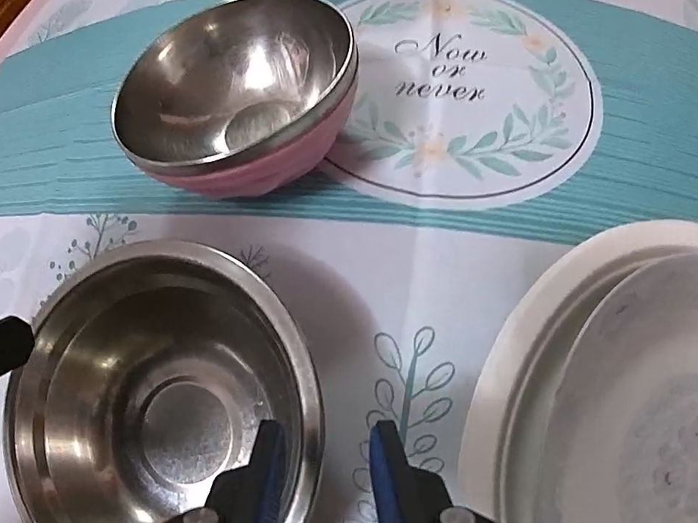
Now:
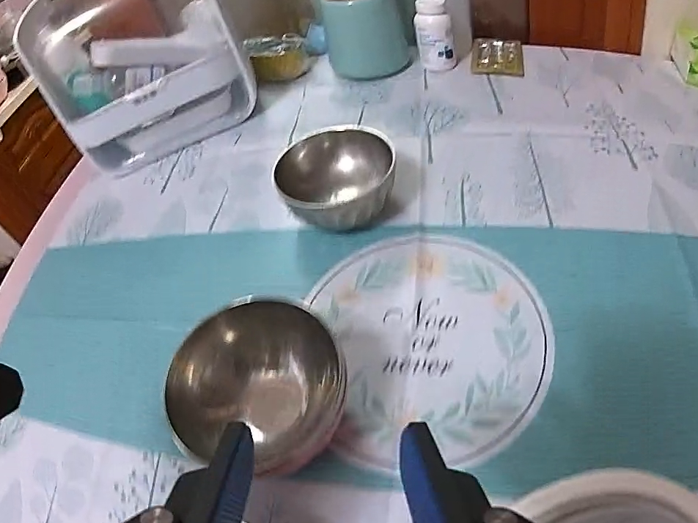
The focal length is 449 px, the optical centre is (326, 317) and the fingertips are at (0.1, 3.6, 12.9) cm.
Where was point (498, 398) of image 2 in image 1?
[543, 131]
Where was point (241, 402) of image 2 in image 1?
[218, 111]
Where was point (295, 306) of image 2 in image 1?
out of view
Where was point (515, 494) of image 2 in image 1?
[578, 240]
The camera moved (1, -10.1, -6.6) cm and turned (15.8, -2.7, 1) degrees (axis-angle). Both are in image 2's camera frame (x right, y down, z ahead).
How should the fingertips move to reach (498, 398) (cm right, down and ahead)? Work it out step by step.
Match in image 1: (543, 131)
Lens distortion: too large to triangulate
Estimated depth ≈ 29.4 cm
Right of the camera ≈ 12.0 cm
Down from the camera ≈ 5.7 cm
Offset = (right, down, depth) − fingertips = (12.0, 5.7, 29.4) − (0.1, 3.6, 12.9) = (11.9, 2.1, 16.5) cm
Between the fingers? no
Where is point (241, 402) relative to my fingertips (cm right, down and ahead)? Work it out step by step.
Match in image 1: (218, 111)
Lens distortion: too large to triangulate
Estimated depth ≈ 30.8 cm
Right of the camera ≈ -6.0 cm
Down from the camera ≈ 6.0 cm
Offset = (right, down, depth) − fingertips = (-6.0, 6.0, 30.8) − (0.1, 3.6, 12.9) = (-6.1, 2.4, 17.9) cm
Between the fingers? no
